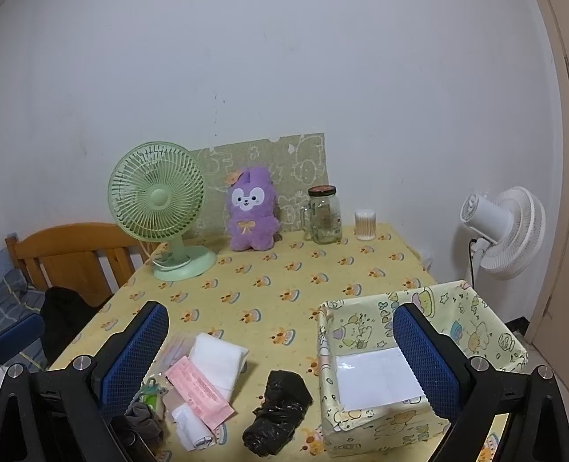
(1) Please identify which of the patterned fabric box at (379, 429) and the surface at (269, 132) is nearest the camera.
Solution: the patterned fabric box at (379, 429)
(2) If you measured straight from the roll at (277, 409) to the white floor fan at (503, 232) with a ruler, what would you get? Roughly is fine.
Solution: 75 centimeters
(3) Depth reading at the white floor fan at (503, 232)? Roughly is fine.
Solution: 60 centimeters
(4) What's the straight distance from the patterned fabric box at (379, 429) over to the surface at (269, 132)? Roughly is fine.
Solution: 72 centimeters
